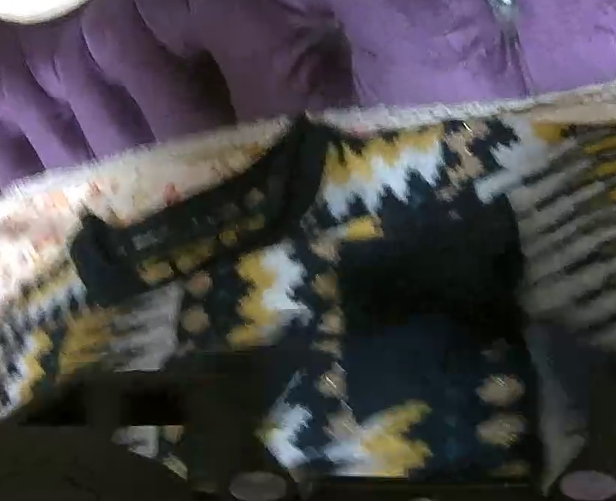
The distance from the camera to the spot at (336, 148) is 10.0 inches.
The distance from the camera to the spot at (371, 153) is 9.5 inches.
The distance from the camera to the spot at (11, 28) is 17.4 inches.
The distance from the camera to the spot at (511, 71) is 9.1 inches.
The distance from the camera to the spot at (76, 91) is 16.9 inches.
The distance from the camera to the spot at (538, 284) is 6.1 inches.
